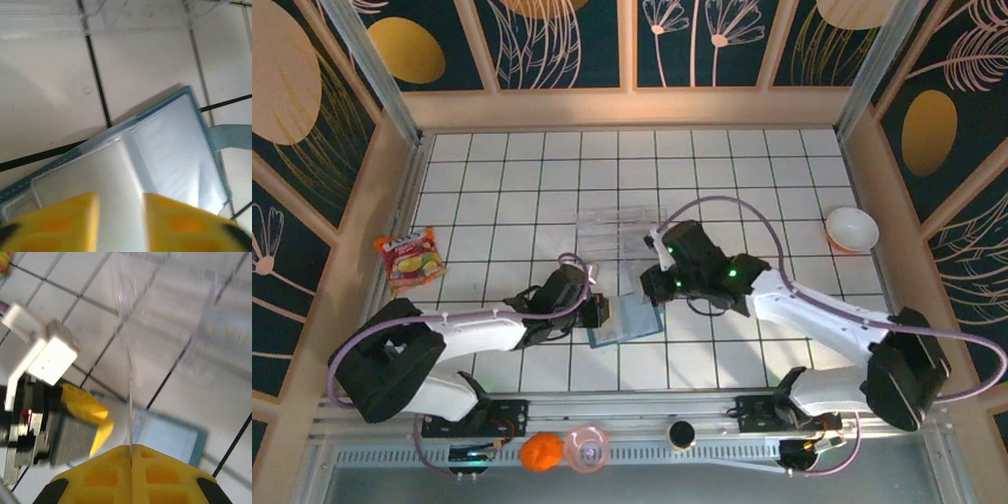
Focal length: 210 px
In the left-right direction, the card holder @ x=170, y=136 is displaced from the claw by 3.5 cm to the right.
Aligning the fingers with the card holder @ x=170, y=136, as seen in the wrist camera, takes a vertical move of 0.3 cm up.
